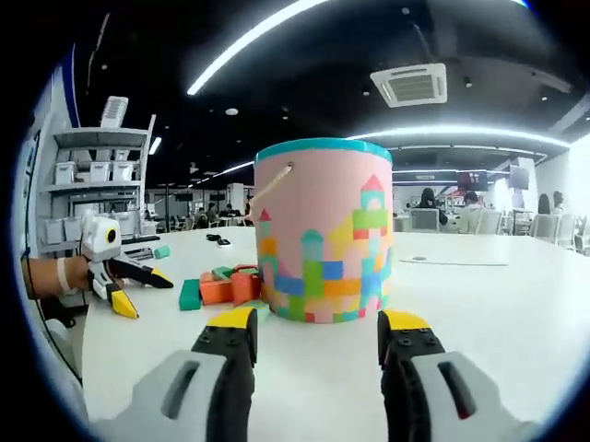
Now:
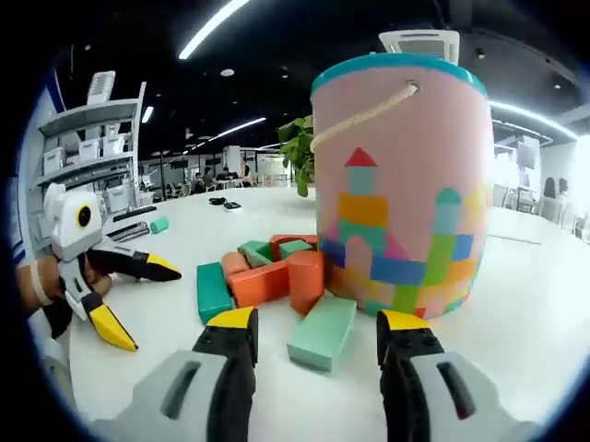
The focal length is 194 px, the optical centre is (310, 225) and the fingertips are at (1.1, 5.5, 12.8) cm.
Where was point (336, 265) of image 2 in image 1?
[262, 282]
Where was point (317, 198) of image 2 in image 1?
[256, 239]
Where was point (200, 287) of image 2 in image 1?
[183, 292]
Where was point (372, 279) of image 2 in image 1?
[275, 290]
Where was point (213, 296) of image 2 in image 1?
[191, 298]
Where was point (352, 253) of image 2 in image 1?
[265, 274]
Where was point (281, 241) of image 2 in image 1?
[241, 268]
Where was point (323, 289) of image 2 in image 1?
[252, 296]
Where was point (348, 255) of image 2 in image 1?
[264, 275]
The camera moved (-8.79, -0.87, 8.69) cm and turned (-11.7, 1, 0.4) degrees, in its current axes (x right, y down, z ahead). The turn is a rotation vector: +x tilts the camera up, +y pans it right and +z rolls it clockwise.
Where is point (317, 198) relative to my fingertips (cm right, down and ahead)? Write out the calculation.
Same point in image 1: (256, 239)
Lens distortion: small
Without the rotation = (256, 239) rotated by (11.7, -1, -0.4) degrees = (252, 200)
Disparity in x = 252 − 317 = -65 px
Pixels from centre = 252 − 310 = -58 px
Depth = (focal length × move right − pixels from centre × move ahead) / disparity = (194 × (-8.79) − (-58) × 8.69) / (-65) = (-1705.26 − (-504.02)) / (-65) = -1201.24 / (-65) = 18.5 cm
Right of the camera = (x − centre x) × depth / focal length = (317 − 310) × 18.5 / 194 = 0.7 cm
Down from the camera = (y − centre y) × depth / focal length = (198 − 225) × 18.5 / 194 = -2.6 cm
Offset = (right, down, depth) − fingertips = (0.7, -2.6, 18.5) − (1.1, 5.5, 12.8) = (-0.4, -8.1, 5.7) cm
Would closing now pinch that exact spot? no
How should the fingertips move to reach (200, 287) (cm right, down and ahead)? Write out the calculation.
Same point in image 1: (183, 292)
Lens distortion: too large to triangulate
Depth ≈ 15.3 cm
Right of the camera ≈ -10.2 cm
Down from the camera ≈ 5.9 cm
Offset = (right, down, depth) − fingertips = (-10.2, 5.9, 15.3) − (1.1, 5.5, 12.8) = (-11.3, 0.4, 2.5) cm
Would closing now pinch that exact spot? no
